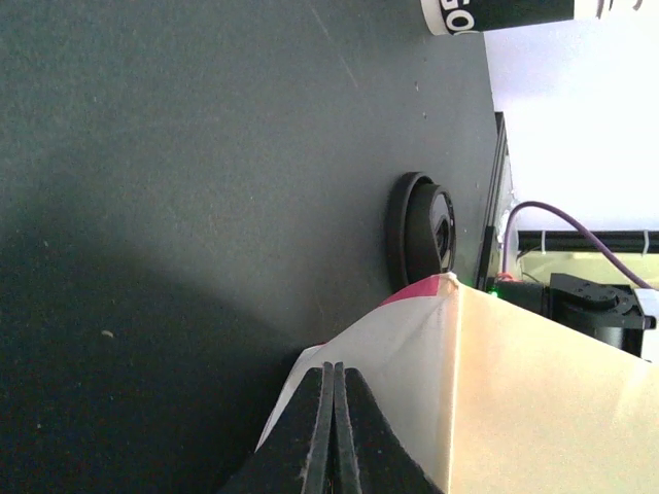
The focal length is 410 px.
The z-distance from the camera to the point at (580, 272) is 76.1 cm.
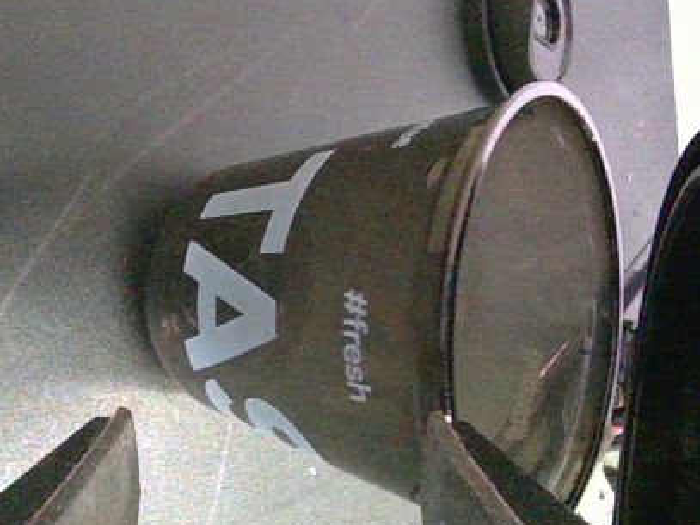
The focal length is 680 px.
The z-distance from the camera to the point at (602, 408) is 16.5 cm.
